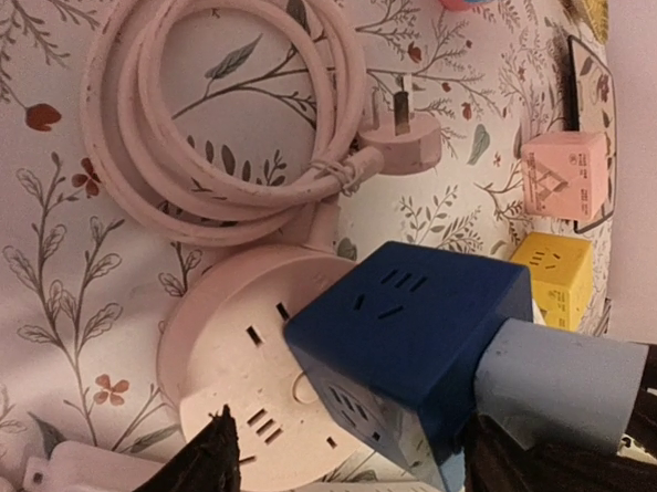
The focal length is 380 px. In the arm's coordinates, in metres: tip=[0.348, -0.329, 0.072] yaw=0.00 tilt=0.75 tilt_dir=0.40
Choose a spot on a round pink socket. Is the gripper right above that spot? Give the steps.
Round pink socket: pixel (221, 360)
Spot straight below the gripper: (277, 380)
Error right in the picture ≈ -0.019 m
Error up in the picture ≈ 0.013 m
Picture right, in the arm's axes = (cos(yaw), sin(yaw)) = (cos(0.00), sin(0.00)) = (1.000, 0.000)
Picture up, in the arm's axes = (-sin(yaw), cos(yaw)) = (0.000, 1.000)
Move = error right × picture right + error up × picture up = -0.019 × (1.000, 0.000) + 0.013 × (0.000, 1.000) = (-0.019, 0.013) m
Goal = tip + move = (0.348, -0.329) + (-0.019, 0.013) = (0.329, -0.316) m
Distance to move = √((-0.019)² + 0.013²) = 0.023 m
Lined up (within 0.02 m)? 0.023 ≥ 0.02, so no
